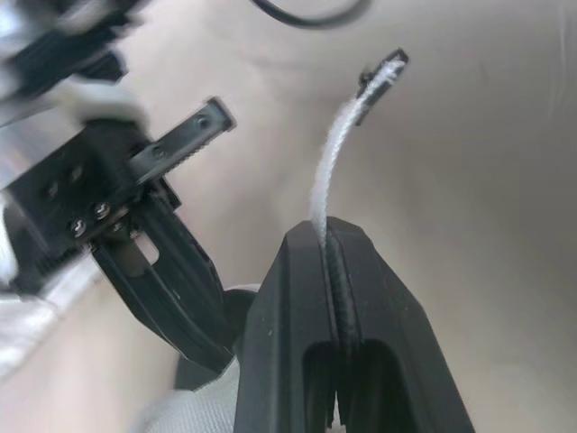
**What's the distance to the point at (107, 58) from the camera position in centimetres?**
15.8 centimetres.

**What's the depth of the point at (361, 273) in this frame in centimetres?**
6.7 centimetres.

**Which one is deeper in the image, the point at (356, 300) or the point at (140, 207)?**
The point at (140, 207).

**In this picture, how far from the camera is the point at (53, 173) in centimetres?**
13.2 centimetres.

